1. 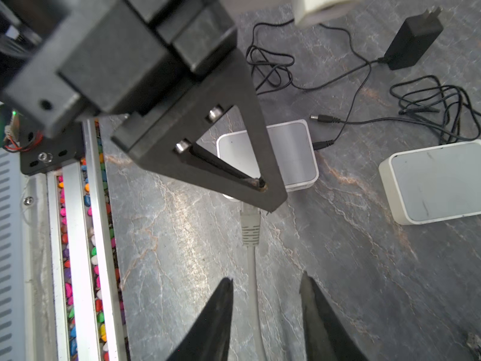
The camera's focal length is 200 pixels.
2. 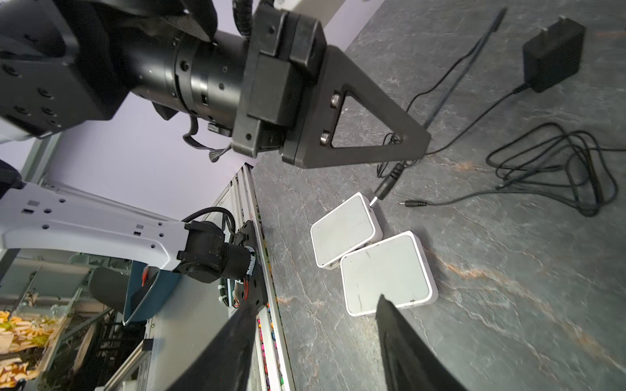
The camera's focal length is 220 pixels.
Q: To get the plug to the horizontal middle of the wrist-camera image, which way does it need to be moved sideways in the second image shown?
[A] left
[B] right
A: [A] left
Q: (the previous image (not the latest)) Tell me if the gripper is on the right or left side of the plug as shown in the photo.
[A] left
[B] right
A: [A] left
